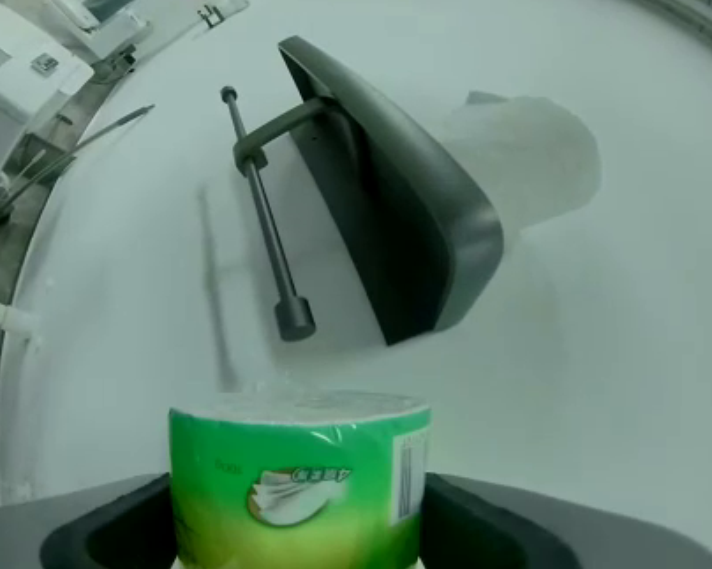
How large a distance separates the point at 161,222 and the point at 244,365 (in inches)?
9.97

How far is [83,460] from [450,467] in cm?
38.4

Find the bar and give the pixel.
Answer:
[265,226]

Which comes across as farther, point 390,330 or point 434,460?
point 390,330

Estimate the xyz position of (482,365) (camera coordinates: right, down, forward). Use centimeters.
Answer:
(7.8, 4.6, 15.4)

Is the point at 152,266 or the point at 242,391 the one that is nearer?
the point at 242,391

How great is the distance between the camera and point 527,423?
5.25 inches

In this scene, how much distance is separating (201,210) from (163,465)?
278 millimetres

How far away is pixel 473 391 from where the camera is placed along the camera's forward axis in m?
0.148

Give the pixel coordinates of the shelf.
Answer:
(404, 206)

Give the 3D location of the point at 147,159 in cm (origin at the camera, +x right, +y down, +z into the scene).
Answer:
(-39.1, -27.4, 42.0)

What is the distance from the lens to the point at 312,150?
273 mm

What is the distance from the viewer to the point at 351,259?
8.04 inches

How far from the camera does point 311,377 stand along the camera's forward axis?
0.555 ft

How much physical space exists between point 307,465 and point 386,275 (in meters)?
0.156

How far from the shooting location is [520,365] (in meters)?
0.150

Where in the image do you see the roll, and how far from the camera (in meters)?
[295,561], 0.035 meters

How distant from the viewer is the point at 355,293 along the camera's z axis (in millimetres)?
191

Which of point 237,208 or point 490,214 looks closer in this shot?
point 490,214

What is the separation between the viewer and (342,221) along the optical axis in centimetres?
22.1
